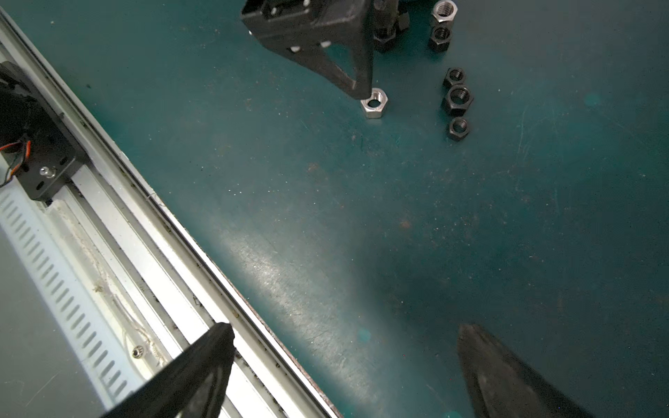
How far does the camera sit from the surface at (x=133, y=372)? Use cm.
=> 21.4
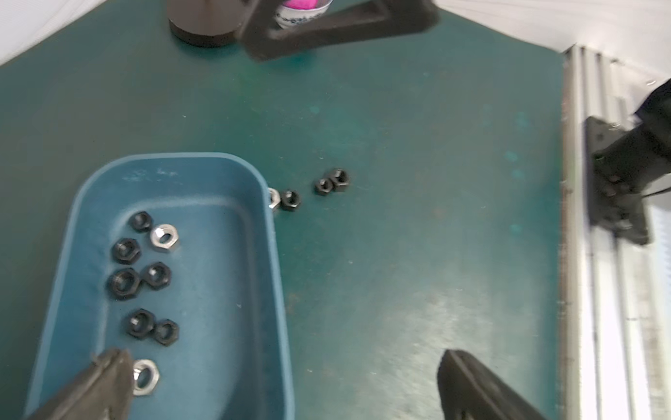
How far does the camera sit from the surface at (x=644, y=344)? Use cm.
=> 39.8
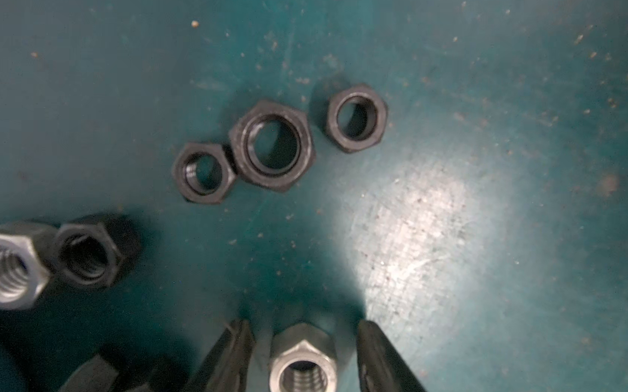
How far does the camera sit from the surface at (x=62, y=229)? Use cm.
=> 7.2
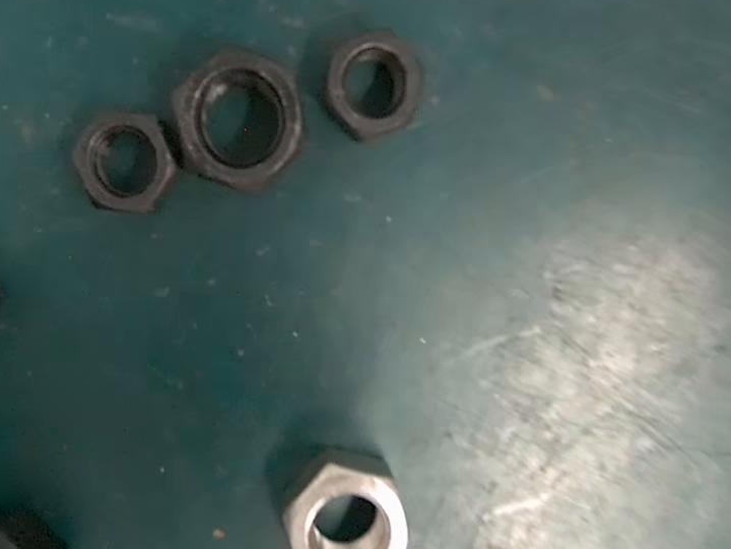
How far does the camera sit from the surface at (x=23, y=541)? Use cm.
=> 12.8
